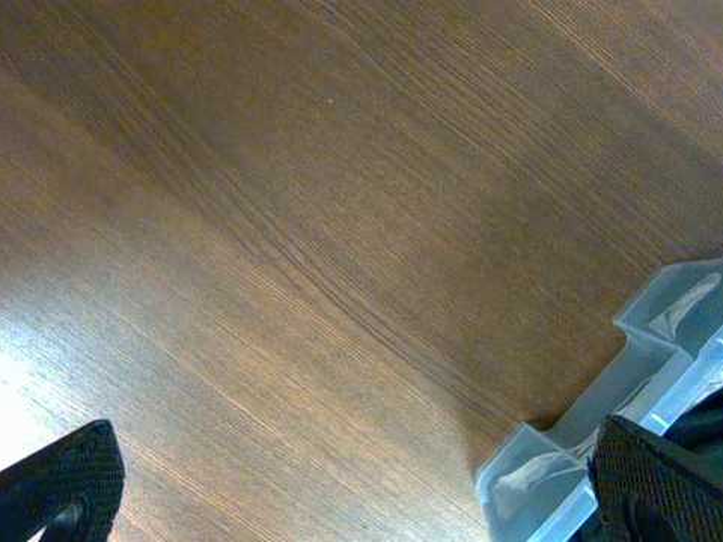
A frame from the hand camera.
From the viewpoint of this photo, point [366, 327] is 38 cm away.
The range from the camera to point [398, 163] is 37 cm.
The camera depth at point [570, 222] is 37 cm.
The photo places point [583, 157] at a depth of 37 cm.
